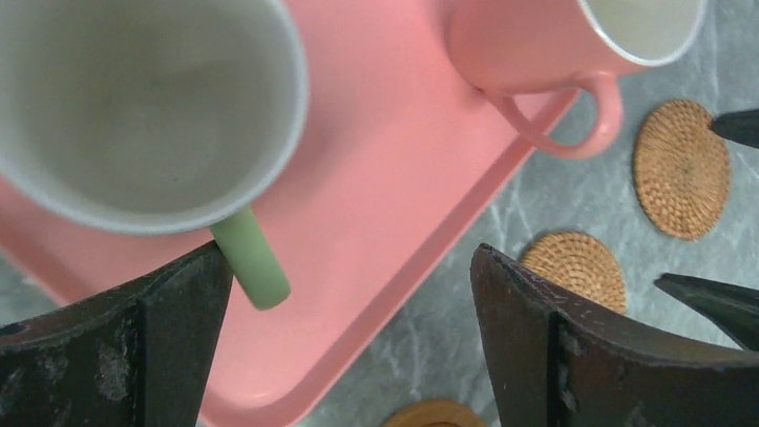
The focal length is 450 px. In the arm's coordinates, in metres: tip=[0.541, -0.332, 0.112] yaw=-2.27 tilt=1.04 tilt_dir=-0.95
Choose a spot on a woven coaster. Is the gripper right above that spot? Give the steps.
Woven coaster: pixel (679, 161)
Where the gripper would land: (291, 246)
Offset right in the image ≈ 0.294 m
Offset up in the image ≈ 0.063 m
Image right, in the arm's axes = (cos(yaw), sin(yaw)) = (cos(-2.27), sin(-2.27)) = (-0.644, -0.765)
Image up, in the arm's axes = (-sin(yaw), cos(yaw)) = (0.765, -0.644)
Move = offset right × image right + offset up × image up = 0.294 × (-0.644, -0.765) + 0.063 × (0.765, -0.644) = (-0.141, -0.265) m
Target = tip + move = (0.541, -0.332) + (-0.141, -0.265) = (0.400, -0.597) m
Distance to move = √((-0.141)² + (-0.265)²) = 0.300 m
Lined up (within 0.02 m)? 0.300 ≥ 0.02, so no
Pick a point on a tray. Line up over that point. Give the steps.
Tray: pixel (410, 151)
Where the gripper would land: (291, 246)
Offset right in the image ≈ 0.066 m
Offset up in the image ≈ 0.052 m
Image right, in the arm's axes = (cos(yaw), sin(yaw)) = (cos(-2.27), sin(-2.27)) = (-0.644, -0.765)
Image up, in the arm's axes = (-sin(yaw), cos(yaw)) = (0.765, -0.644)
Move = offset right × image right + offset up × image up = 0.066 × (-0.644, -0.765) + 0.052 × (0.765, -0.644) = (-0.003, -0.084) m
Target = tip + move = (0.541, -0.332) + (-0.003, -0.084) = (0.538, -0.416) m
Distance to move = √((-0.003)² + (-0.084)²) = 0.084 m
Already lined up (within 0.02 m)? 0.084 ≥ 0.02, so no
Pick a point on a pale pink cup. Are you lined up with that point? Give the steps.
Pale pink cup: pixel (577, 14)
Where the gripper would land: (291, 246)
Offset right in the image ≈ 0.086 m
Offset up in the image ≈ 0.089 m
Image right, in the arm's axes = (cos(yaw), sin(yaw)) = (cos(-2.27), sin(-2.27)) = (-0.644, -0.765)
Image up, in the arm's axes = (-sin(yaw), cos(yaw)) = (0.765, -0.644)
Move = offset right × image right + offset up × image up = 0.086 × (-0.644, -0.765) + 0.089 × (0.765, -0.644) = (0.013, -0.123) m
Target = tip + move = (0.541, -0.332) + (0.013, -0.123) = (0.554, -0.455) m
Distance to move = √(0.013² + (-0.123)²) = 0.124 m
Lined up (within 0.02 m)? 0.124 ≥ 0.02, so no
